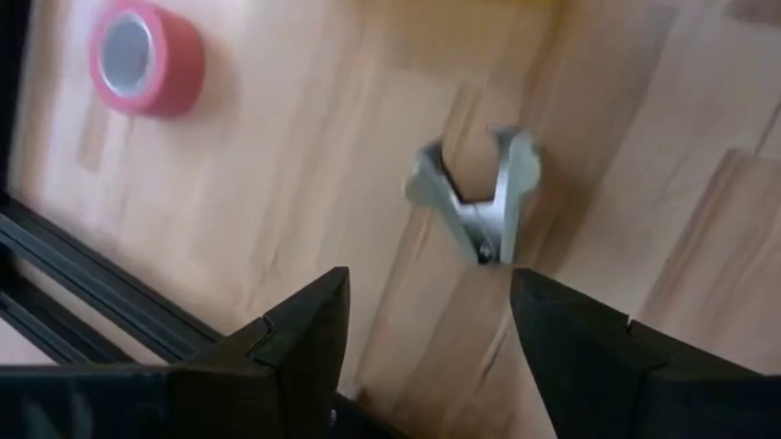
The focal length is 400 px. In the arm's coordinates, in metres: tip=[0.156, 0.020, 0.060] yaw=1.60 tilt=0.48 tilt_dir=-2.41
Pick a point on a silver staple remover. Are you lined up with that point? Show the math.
Silver staple remover: pixel (475, 200)
Spot straight below the gripper: (469, 265)
Error right in the picture ≈ 0.004 m
Error up in the picture ≈ 0.029 m
Picture right, in the arm's axes = (cos(yaw), sin(yaw)) = (cos(1.60), sin(1.60)) = (-0.029, 1.000)
Picture up, in the arm's axes = (-sin(yaw), cos(yaw)) = (-1.000, -0.029)
Move = error right × picture right + error up × picture up = 0.004 × (-0.029, 1.000) + 0.029 × (-1.000, -0.029) = (-0.029, 0.003) m
Goal = tip + move = (0.156, 0.020) + (-0.029, 0.003) = (0.127, 0.023) m
Distance to move = √((-0.029)² + 0.003²) = 0.029 m
Lined up (within 0.02 m)? 0.029 ≥ 0.02, so no
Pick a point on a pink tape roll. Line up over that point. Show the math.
Pink tape roll: pixel (145, 60)
Spot straight below the gripper: (469, 265)
Error right in the picture ≈ -0.166 m
Error up in the picture ≈ 0.108 m
Picture right, in the arm's axes = (cos(yaw), sin(yaw)) = (cos(1.60), sin(1.60)) = (-0.029, 1.000)
Picture up, in the arm's axes = (-sin(yaw), cos(yaw)) = (-1.000, -0.029)
Move = error right × picture right + error up × picture up = -0.166 × (-0.029, 1.000) + 0.108 × (-1.000, -0.029) = (-0.103, -0.169) m
Goal = tip + move = (0.156, 0.020) + (-0.103, -0.169) = (0.053, -0.149) m
Distance to move = √((-0.103)² + (-0.169)²) = 0.198 m
Lined up before the move (within 0.02 m)? 0.198 ≥ 0.02, so no
